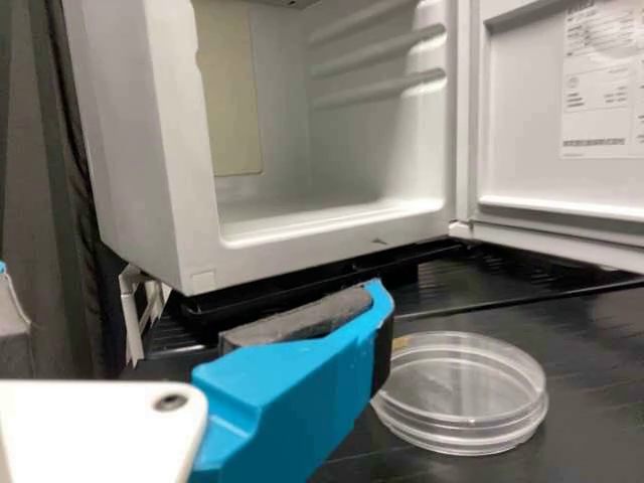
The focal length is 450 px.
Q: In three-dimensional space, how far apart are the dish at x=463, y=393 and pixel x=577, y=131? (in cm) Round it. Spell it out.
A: Twenty-three centimetres.
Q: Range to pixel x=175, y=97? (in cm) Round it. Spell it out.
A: Thirty centimetres.
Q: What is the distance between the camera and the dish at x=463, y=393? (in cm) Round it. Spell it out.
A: Twenty-five centimetres.
